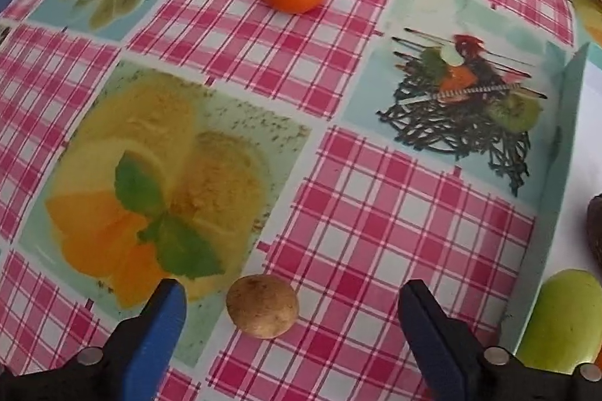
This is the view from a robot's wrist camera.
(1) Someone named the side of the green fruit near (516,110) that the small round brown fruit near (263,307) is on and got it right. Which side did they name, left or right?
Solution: left
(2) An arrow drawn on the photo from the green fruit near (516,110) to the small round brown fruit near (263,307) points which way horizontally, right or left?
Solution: left
